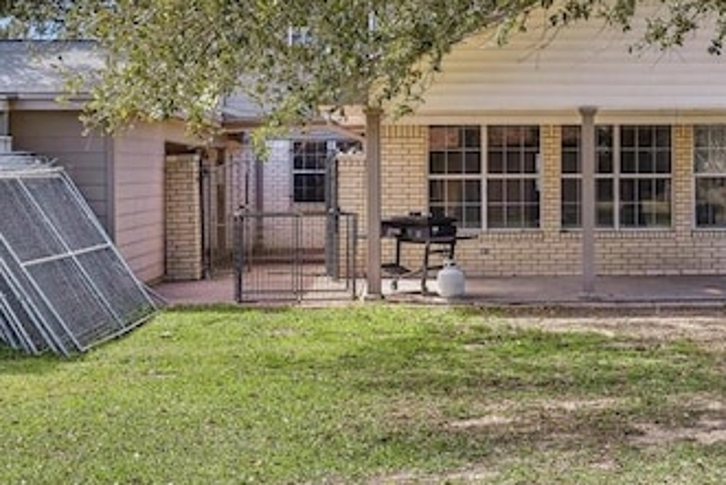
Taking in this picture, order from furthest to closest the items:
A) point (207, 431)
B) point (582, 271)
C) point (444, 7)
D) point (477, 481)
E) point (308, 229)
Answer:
1. point (308, 229)
2. point (582, 271)
3. point (444, 7)
4. point (207, 431)
5. point (477, 481)

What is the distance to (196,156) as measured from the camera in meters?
16.8

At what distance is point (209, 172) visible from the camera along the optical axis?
17853 mm

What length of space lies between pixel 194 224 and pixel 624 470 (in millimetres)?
11813

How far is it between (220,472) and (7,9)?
57.4 feet

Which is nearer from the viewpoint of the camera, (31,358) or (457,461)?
(457,461)

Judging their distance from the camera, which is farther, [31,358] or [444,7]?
[31,358]

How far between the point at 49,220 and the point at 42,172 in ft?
2.84

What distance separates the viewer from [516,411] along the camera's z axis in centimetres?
723

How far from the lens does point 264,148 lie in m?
10.6

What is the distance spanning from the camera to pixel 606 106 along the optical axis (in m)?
12.4

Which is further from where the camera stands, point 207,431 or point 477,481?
point 207,431

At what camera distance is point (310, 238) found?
2061 centimetres

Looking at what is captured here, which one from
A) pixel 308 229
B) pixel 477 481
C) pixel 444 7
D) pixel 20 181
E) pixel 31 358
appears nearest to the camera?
pixel 477 481

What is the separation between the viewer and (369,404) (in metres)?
7.50

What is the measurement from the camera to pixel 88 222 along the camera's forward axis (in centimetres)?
1264

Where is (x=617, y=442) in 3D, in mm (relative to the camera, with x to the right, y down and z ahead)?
(1474, 1158, 6288)

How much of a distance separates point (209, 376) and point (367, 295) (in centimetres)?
500

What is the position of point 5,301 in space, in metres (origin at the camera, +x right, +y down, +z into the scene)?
(-3.11, 0.51, 10.05)

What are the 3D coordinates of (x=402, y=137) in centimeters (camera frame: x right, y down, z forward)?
(55, -146, 1515)

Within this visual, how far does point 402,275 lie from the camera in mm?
14495

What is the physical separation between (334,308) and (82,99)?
12.0 feet

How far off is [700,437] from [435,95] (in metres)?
6.94
